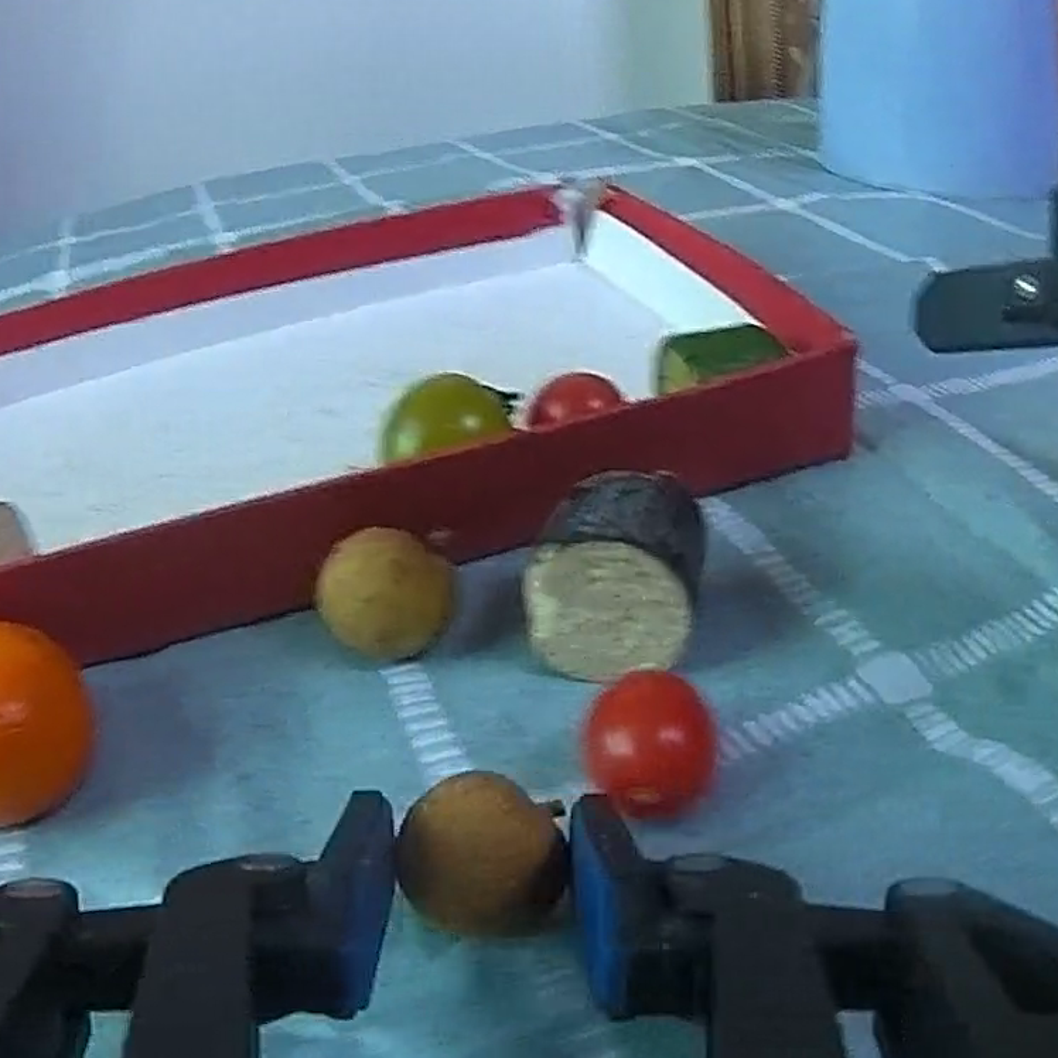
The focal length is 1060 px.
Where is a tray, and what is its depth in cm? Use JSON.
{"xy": [263, 593], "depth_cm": 23.3}
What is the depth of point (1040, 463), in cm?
26.5
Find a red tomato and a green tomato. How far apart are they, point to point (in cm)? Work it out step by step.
Red tomato: pixel (648, 741), depth ≈ 16.9 cm
Green tomato: pixel (440, 416), depth ≈ 25.8 cm
Offset in the image plane ≈ 7.5 cm
Depth offset = 25.8 - 16.9 = 8.9 cm
Distance = √(offset in the image plane² + depth offset²) = √(7.5² + 8.9²) = 11.6 cm
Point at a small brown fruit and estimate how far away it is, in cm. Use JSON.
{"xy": [478, 850], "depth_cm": 13.8}
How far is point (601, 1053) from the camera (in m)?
0.139
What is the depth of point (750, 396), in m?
0.253
